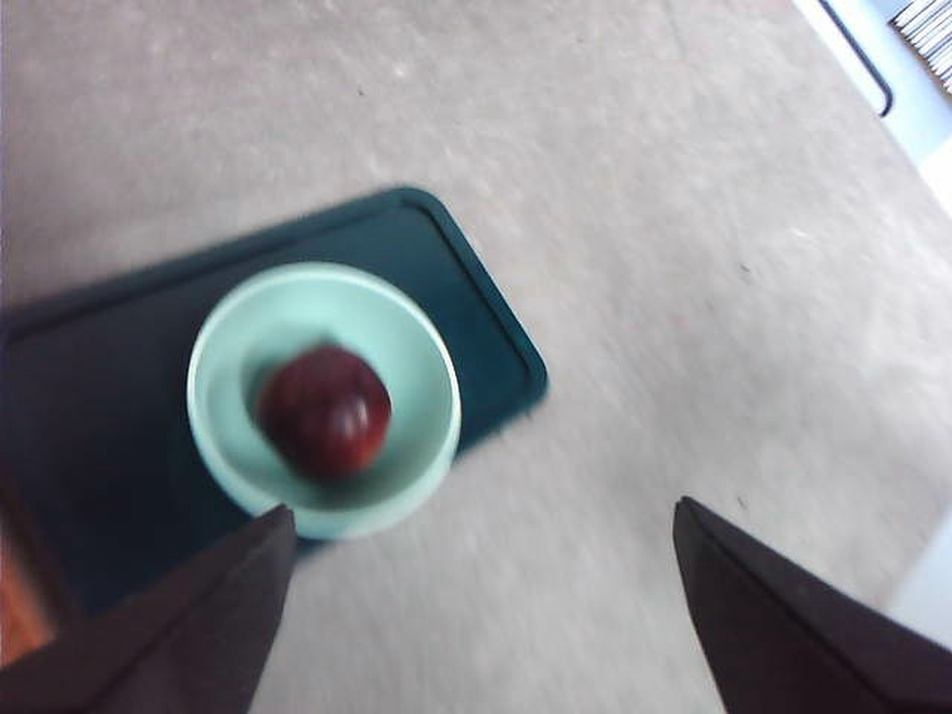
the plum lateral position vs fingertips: left 2.8in
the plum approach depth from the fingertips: 6.6in
